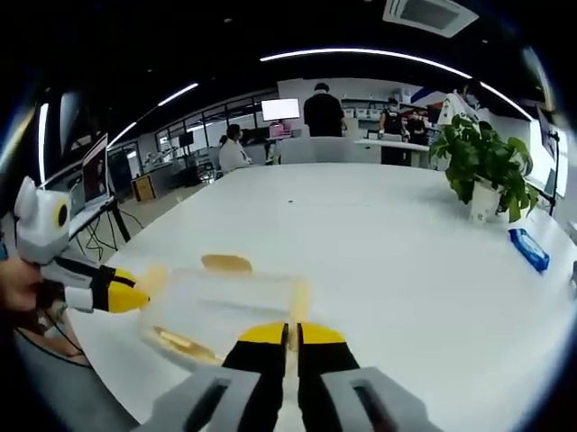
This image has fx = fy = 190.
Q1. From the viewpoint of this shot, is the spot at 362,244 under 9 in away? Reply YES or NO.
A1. NO.

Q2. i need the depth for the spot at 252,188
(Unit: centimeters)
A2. About 73.4 cm.

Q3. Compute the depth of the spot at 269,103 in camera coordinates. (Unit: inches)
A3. About 85.9 in.

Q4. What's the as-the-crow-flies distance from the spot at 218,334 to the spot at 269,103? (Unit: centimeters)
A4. About 274.4 cm.

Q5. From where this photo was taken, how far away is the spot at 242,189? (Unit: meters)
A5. About 0.739 m.

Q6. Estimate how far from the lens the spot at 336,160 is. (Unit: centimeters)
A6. About 101.6 cm.

